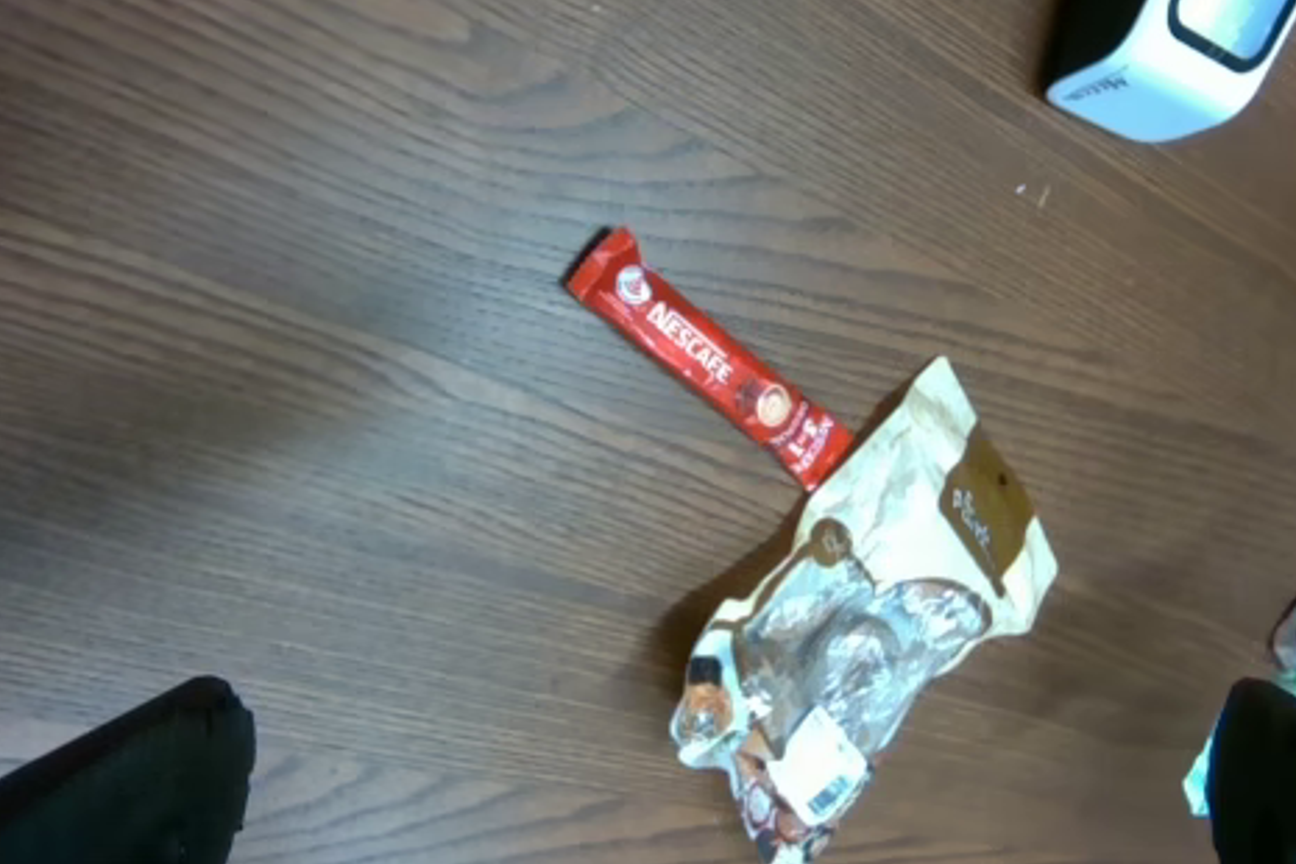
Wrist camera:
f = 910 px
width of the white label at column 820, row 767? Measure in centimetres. I'd say 3.9 centimetres.
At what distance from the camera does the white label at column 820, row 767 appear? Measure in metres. Estimated at 0.417 metres.
